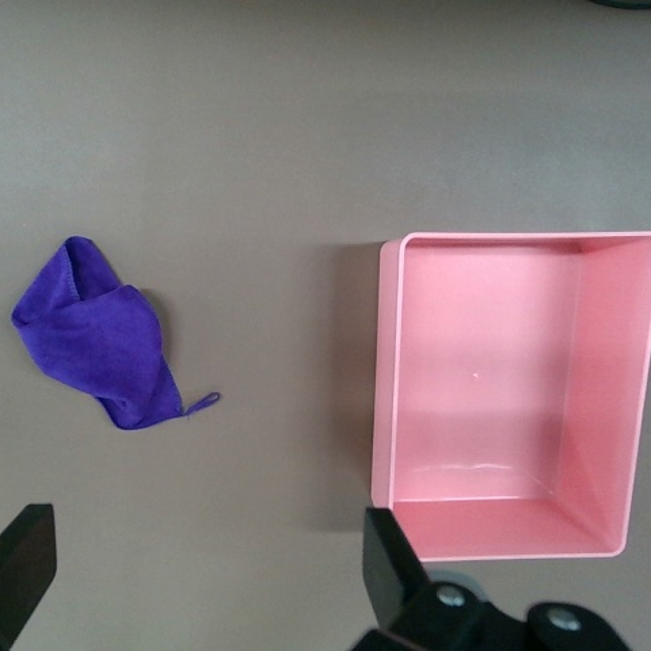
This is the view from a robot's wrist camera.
The purple cloth located at (x=88, y=328), relative to the gripper: left side or right side? Left
How far must you still advance to be level with the purple cloth located at (x=88, y=328)? 37.2cm
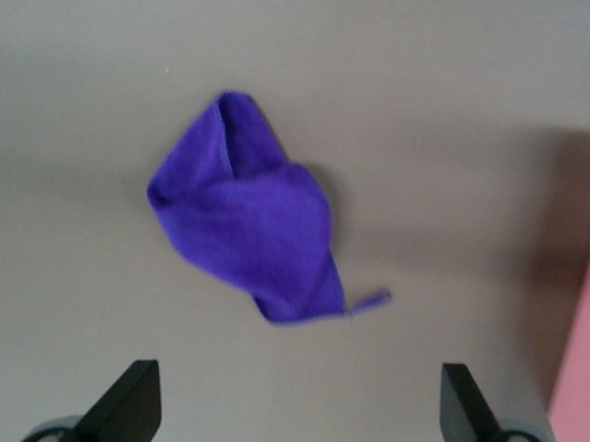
The purple cloth located at (x=242, y=210), relative to the gripper: left side or right side? Left
How far must you still advance to be level with the purple cloth located at (x=242, y=210)? 22.2cm
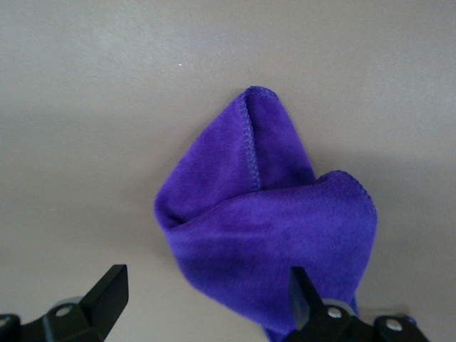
The purple cloth located at (x=244, y=211), relative to the gripper: left side or right side? Right
How far must you still advance to be level with the purple cloth located at (x=244, y=211)? 1.6cm
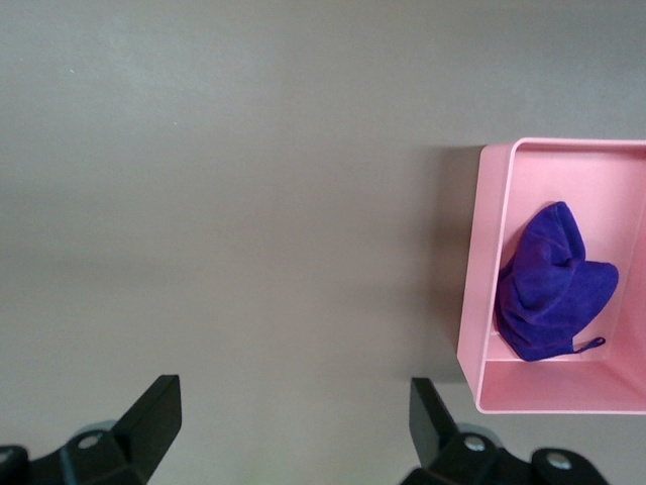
The purple cloth located at (x=550, y=293), relative to the gripper: left side or right side? Right
How far must you still advance to be level with the purple cloth located at (x=550, y=293)? 30.5cm
